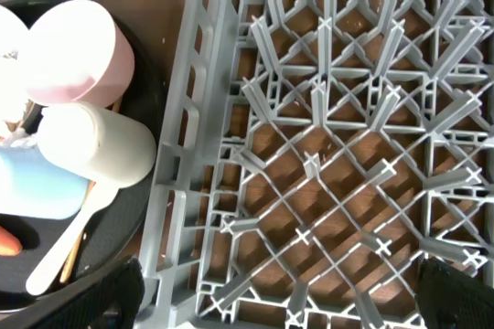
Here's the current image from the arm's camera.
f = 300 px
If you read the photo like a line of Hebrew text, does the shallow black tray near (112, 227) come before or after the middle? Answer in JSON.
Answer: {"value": "after"}
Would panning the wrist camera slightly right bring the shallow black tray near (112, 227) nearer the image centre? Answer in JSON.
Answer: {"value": "no"}
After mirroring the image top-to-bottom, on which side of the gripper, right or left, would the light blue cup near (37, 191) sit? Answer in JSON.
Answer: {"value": "left"}
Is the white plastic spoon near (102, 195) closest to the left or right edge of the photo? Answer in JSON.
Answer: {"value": "left"}
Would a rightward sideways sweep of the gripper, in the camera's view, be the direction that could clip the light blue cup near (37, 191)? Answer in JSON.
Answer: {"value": "no"}
